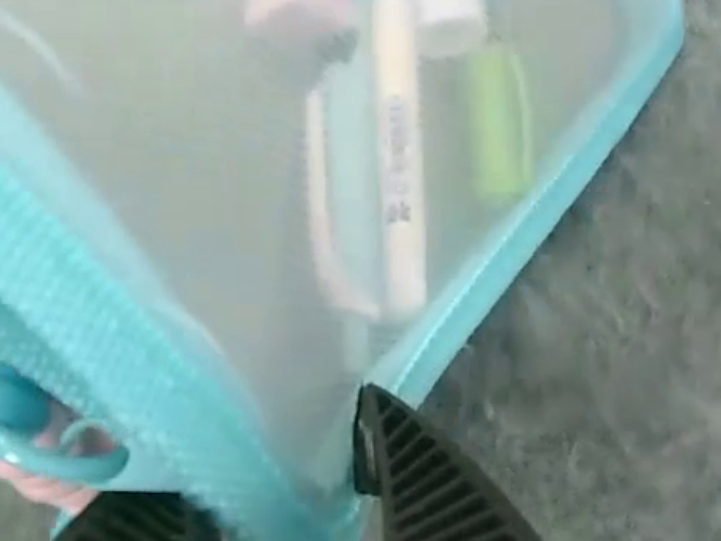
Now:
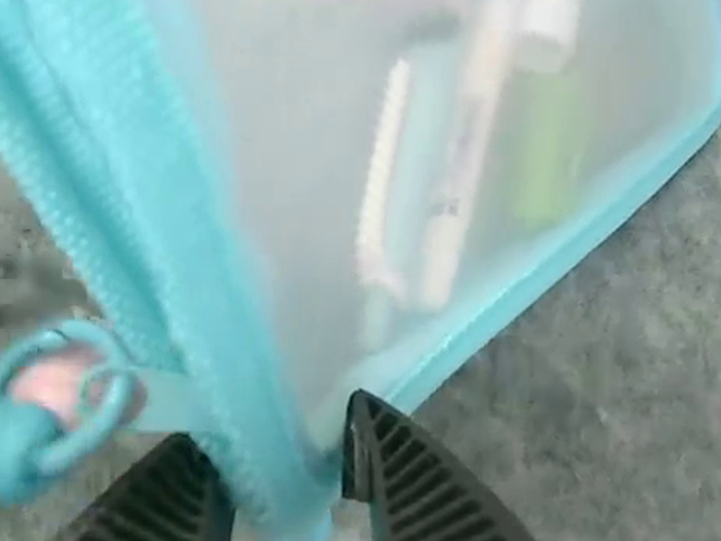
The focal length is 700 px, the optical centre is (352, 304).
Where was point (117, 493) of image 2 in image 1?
on the gripper
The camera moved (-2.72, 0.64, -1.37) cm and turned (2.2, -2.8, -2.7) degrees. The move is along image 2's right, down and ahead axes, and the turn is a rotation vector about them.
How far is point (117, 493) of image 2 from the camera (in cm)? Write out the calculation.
Same point in image 1: it moves with the camera, so can't triangulate
Depth by eye ≈ 9.8 cm
